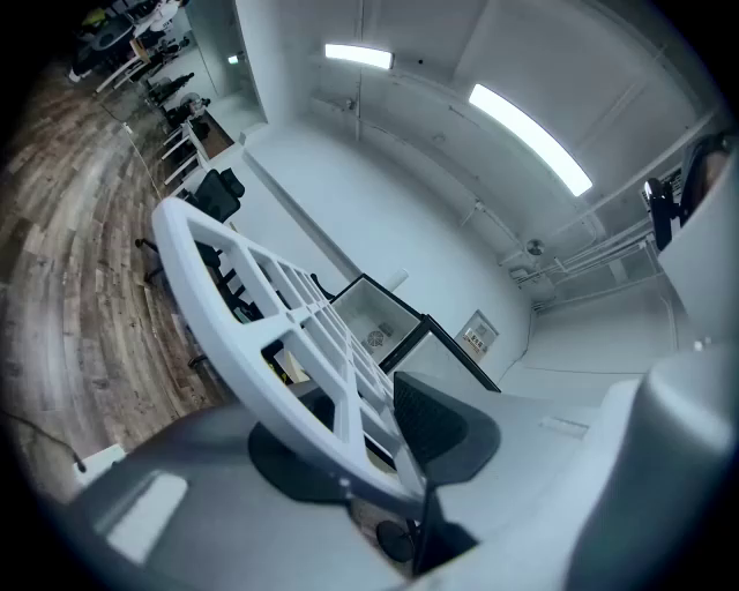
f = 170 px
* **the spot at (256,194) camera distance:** 2.18 m.
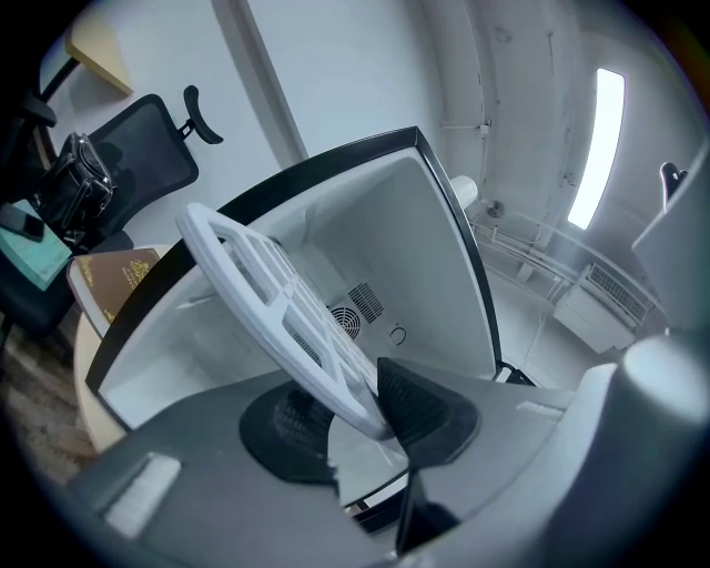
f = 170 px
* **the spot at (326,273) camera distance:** 0.32 m.
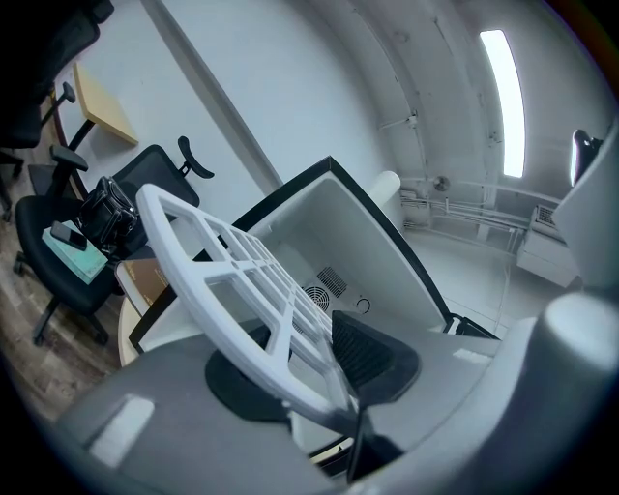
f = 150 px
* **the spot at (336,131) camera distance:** 1.21 m.
